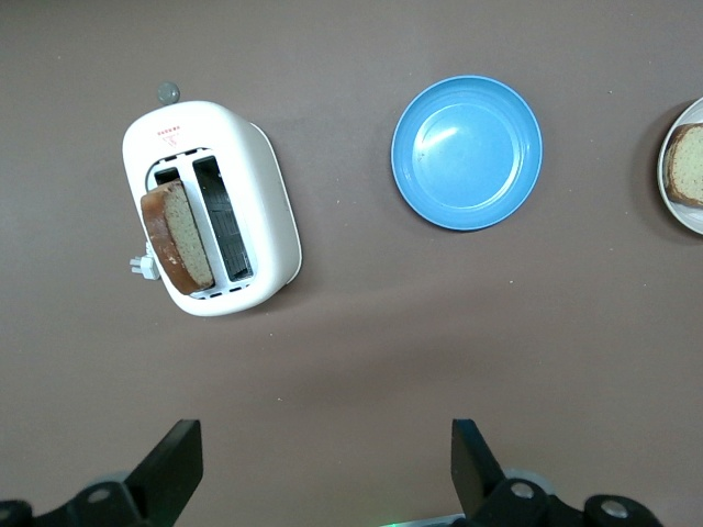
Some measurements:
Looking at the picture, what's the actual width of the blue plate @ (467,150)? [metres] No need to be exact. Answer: Approx. 0.20m.
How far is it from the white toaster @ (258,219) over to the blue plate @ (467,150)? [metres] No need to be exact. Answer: Approx. 0.30m.
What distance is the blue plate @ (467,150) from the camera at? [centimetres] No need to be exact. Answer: Approx. 57cm.
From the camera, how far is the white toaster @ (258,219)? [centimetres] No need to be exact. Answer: Approx. 44cm.
